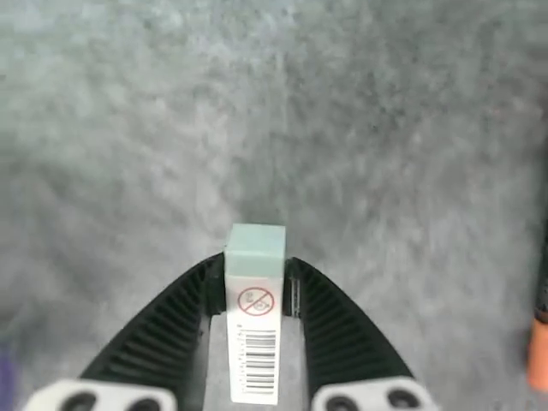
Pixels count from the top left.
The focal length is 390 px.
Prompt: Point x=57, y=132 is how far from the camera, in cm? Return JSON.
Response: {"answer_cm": 12.9}

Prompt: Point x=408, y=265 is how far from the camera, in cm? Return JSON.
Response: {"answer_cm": 15.2}

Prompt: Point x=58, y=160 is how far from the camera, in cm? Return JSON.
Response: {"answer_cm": 13.4}

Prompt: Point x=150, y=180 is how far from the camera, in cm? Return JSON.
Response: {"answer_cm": 13.6}

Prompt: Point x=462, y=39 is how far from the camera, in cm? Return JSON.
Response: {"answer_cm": 11.6}

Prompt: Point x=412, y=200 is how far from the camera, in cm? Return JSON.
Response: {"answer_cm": 14.0}

